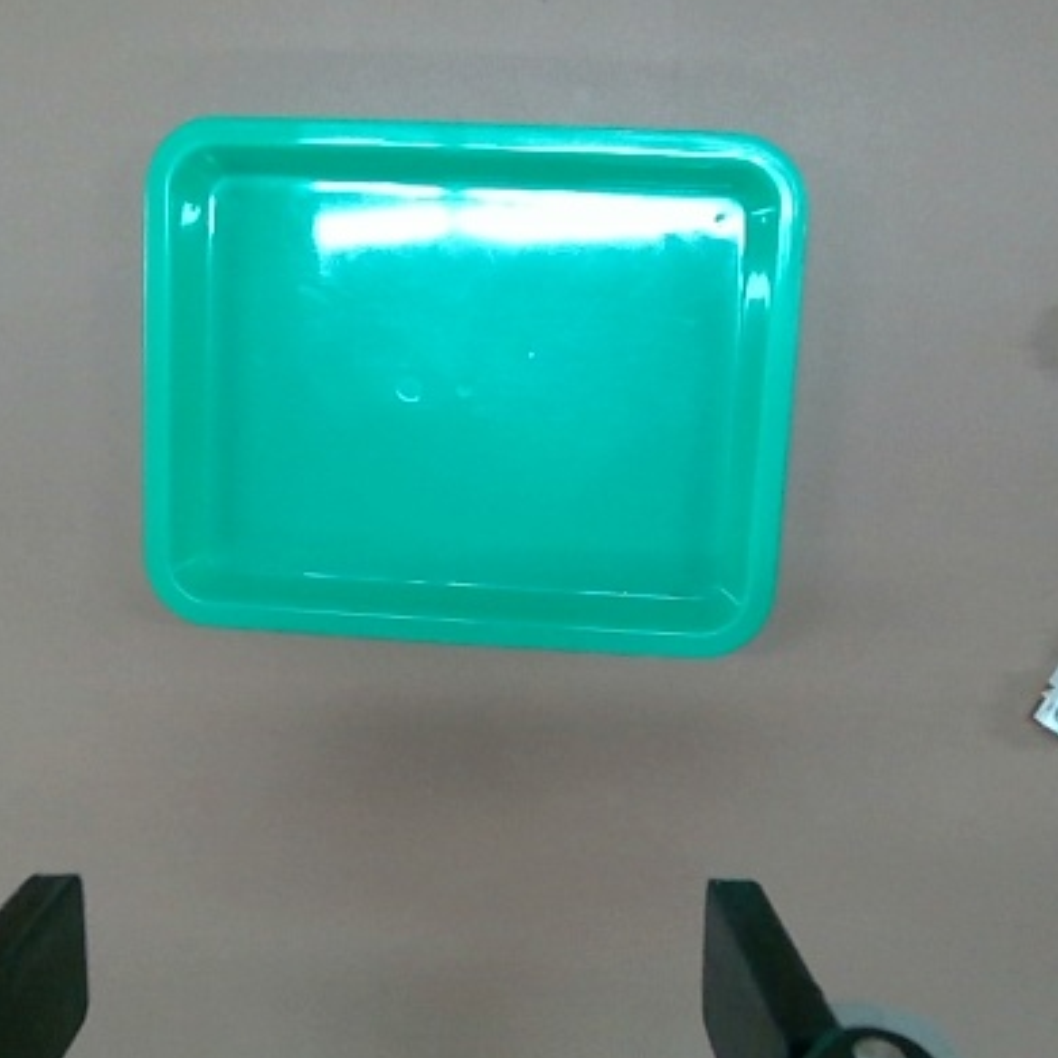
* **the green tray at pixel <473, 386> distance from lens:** 56.0 centimeters
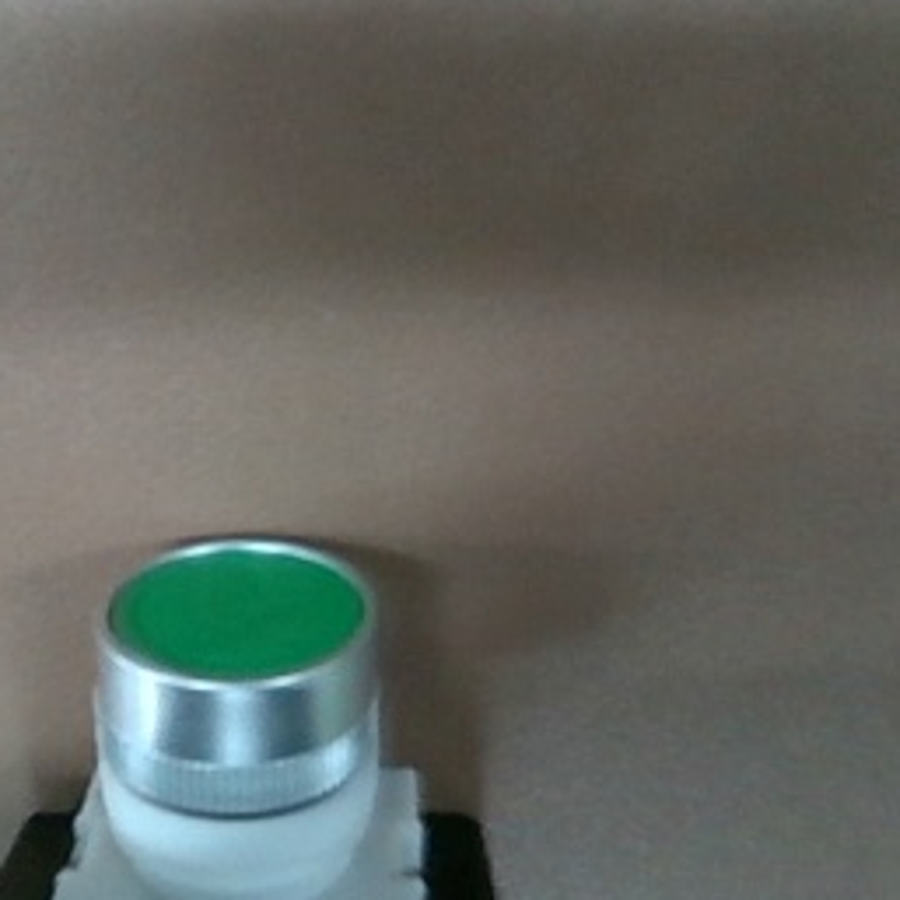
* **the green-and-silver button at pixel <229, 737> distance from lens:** 12.0 centimeters
